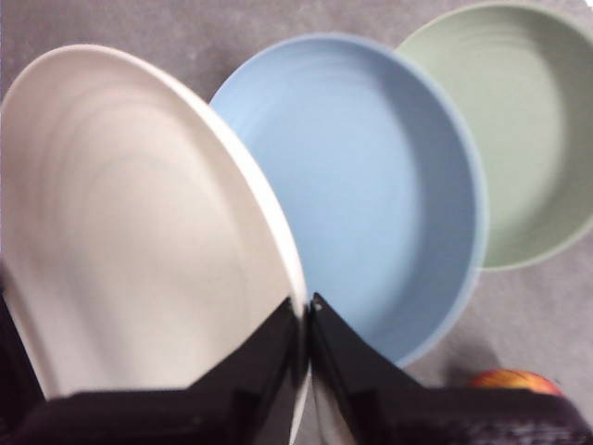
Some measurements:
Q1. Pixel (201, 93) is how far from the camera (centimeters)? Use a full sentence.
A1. Pixel (201, 93) has a depth from the camera of 38.2 cm.

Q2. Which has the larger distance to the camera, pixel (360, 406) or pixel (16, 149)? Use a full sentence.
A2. Seen from the camera, of pixel (360, 406) and pixel (16, 149) the further one is pixel (16, 149).

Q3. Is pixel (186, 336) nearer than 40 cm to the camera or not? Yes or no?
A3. yes

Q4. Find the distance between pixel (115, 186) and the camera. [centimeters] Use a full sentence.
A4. The z-distance from the camera to pixel (115, 186) is 17.5 cm.

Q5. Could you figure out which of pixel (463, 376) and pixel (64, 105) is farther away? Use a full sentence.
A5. In terms of distance to the camera, between pixel (463, 376) and pixel (64, 105) the larger belongs to pixel (463, 376).

